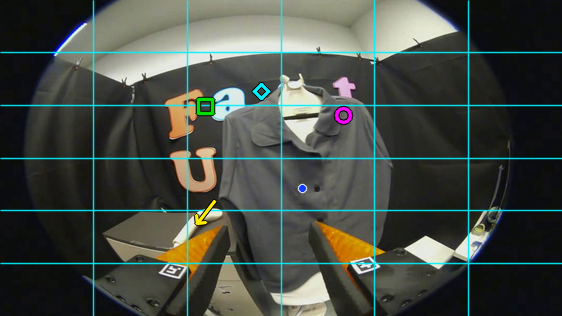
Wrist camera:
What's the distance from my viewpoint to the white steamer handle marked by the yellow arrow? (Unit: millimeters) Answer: Roughly 486 millimeters.
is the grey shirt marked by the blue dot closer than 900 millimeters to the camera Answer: Yes.
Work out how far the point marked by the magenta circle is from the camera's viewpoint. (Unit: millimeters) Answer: Roughly 423 millimeters.
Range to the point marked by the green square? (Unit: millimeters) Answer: Roughly 957 millimeters.
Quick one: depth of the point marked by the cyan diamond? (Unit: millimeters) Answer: Roughly 998 millimeters.
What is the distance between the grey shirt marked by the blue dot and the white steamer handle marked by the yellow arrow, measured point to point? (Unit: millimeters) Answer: Roughly 397 millimeters.
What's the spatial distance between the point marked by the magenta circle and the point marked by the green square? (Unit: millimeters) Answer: Roughly 885 millimeters.
